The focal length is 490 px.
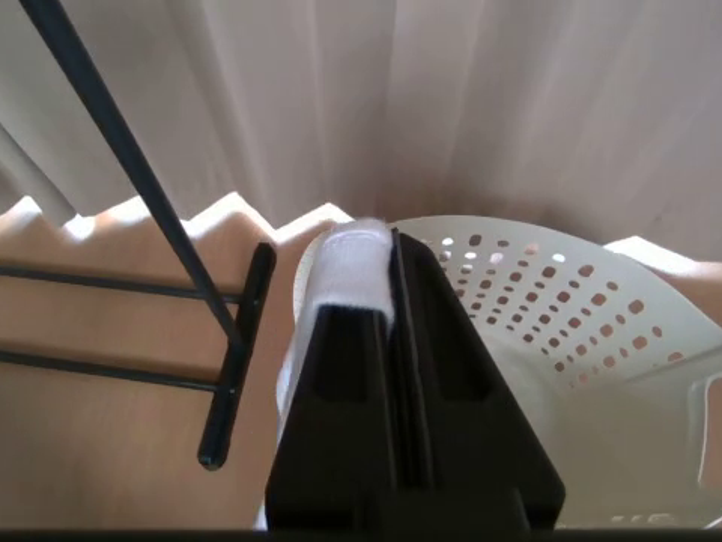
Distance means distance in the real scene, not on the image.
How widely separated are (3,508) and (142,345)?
30.9 centimetres

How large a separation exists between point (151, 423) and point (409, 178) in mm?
588

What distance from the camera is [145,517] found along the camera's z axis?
712 mm

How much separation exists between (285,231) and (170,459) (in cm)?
45.9

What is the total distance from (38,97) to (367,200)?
21.69 inches

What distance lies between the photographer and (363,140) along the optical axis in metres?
0.755

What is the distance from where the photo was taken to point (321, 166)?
34.03 inches

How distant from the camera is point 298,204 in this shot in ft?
2.991

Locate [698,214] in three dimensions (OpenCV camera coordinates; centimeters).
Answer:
(54.5, -9.1, 79.2)

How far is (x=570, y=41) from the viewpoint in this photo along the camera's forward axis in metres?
0.553

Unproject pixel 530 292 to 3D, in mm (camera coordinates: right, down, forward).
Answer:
(239, 30, 693)

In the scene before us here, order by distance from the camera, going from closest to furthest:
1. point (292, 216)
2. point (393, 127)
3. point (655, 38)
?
point (655, 38)
point (393, 127)
point (292, 216)

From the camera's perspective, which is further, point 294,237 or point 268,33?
point 294,237

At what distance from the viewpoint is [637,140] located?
2.208 feet

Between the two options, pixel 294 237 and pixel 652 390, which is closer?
pixel 652 390

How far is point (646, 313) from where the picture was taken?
1.909 feet

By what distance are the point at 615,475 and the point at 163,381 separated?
67.7 cm

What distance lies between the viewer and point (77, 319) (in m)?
0.875

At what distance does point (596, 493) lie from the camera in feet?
1.880

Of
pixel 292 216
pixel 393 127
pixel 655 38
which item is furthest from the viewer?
pixel 292 216

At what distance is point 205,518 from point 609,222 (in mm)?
806

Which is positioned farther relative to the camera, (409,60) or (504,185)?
(504,185)

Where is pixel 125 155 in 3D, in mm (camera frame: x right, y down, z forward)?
(-209, -102, 422)
